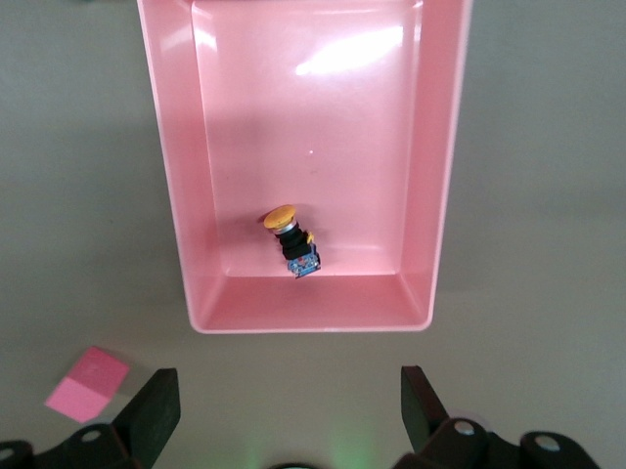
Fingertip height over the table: 287 millimetres
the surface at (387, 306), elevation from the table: 64 millimetres
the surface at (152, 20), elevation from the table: 81 millimetres
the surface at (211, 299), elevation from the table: 53 millimetres
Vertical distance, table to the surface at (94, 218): 0 millimetres
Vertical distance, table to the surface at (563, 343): 0 millimetres
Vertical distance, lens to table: 415 millimetres
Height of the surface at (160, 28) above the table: 69 millimetres
